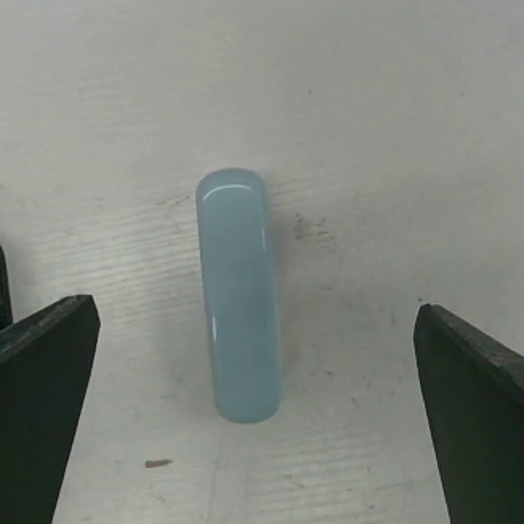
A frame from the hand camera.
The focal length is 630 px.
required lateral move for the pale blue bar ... Left
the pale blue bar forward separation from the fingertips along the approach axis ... 7.3 cm
